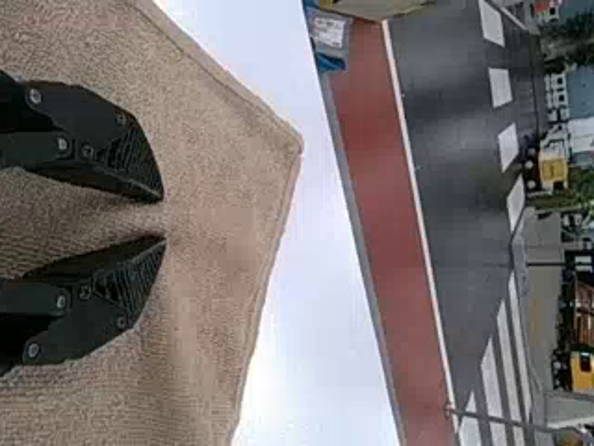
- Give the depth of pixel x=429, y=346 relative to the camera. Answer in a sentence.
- The estimated depth of pixel x=429, y=346 from the camera is 289.7cm.
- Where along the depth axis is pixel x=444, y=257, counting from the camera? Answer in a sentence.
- Pixel x=444, y=257 is at a depth of 334.5cm.
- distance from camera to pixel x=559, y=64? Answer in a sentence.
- Measured from the camera, pixel x=559, y=64 is 1209.4cm away.
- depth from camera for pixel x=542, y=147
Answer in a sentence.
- Pixel x=542, y=147 is at a depth of 778.0cm.
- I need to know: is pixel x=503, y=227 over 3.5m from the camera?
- yes
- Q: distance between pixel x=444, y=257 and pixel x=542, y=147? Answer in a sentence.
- The real-world distance between pixel x=444, y=257 and pixel x=542, y=147 is approximately 594.1cm.
